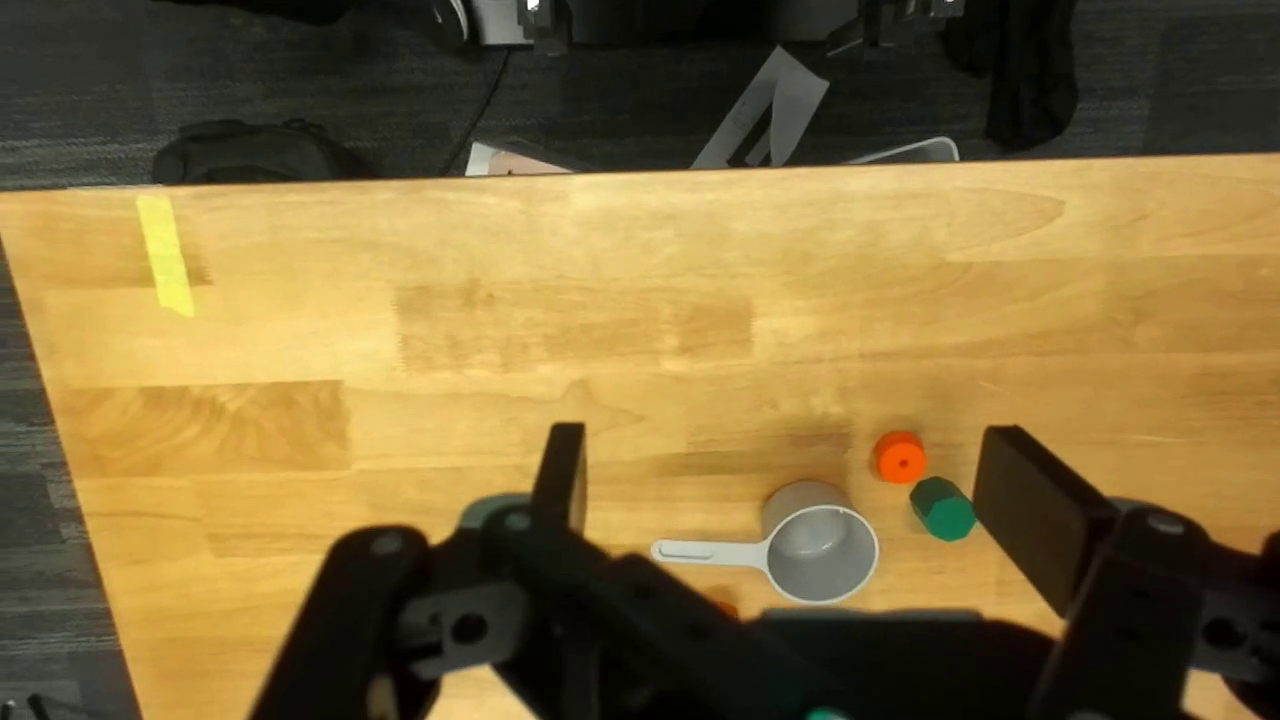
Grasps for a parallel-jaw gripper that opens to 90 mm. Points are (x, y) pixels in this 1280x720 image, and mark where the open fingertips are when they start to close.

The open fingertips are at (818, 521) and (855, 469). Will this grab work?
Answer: Yes

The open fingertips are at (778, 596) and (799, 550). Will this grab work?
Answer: Yes

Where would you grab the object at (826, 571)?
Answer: [[765, 583], [786, 545]]

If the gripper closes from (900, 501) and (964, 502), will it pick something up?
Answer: Yes

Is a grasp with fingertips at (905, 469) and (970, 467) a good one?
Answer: No

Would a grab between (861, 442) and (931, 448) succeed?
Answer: Yes

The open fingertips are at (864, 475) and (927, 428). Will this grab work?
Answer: Yes

